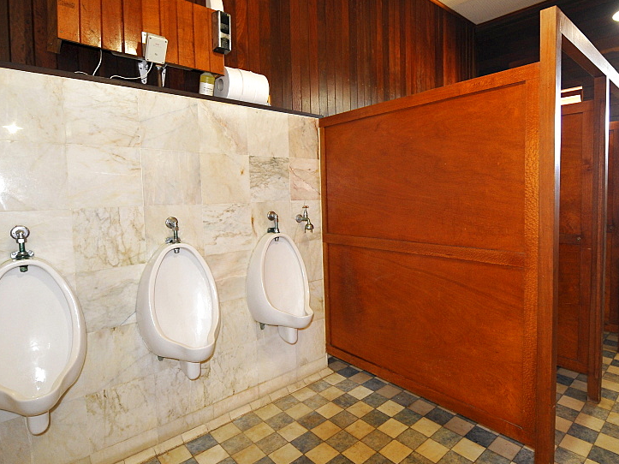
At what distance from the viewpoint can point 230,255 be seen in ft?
6.94

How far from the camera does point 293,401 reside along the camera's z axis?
7.33ft

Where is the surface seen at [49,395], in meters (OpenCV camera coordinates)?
(-0.85, 0.53, 1.33)

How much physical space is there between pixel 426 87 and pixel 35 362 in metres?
3.77

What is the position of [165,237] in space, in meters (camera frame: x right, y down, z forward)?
(-0.69, 0.02, 1.91)

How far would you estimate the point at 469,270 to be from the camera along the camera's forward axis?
171 cm

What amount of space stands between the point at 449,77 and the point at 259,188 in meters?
2.97

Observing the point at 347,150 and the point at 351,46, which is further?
the point at 351,46

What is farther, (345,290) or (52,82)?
(345,290)

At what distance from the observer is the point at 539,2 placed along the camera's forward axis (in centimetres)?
364

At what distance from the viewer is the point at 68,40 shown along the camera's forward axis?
1.63m

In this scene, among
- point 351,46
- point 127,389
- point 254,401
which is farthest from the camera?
point 351,46

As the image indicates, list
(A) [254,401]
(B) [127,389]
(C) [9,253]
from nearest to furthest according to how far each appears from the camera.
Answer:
(C) [9,253] < (B) [127,389] < (A) [254,401]

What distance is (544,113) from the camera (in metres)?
1.36

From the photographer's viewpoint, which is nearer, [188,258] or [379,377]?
[188,258]

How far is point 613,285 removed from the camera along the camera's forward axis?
8.87ft

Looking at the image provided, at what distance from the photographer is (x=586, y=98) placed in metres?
3.29

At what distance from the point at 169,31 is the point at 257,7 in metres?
0.81

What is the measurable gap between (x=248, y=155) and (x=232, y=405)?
1.40 m

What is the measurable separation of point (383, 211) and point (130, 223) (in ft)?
4.22

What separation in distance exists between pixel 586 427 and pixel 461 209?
1301mm

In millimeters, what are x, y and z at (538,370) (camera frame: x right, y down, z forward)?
(951, 572, 1479)

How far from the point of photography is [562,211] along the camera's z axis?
224 centimetres
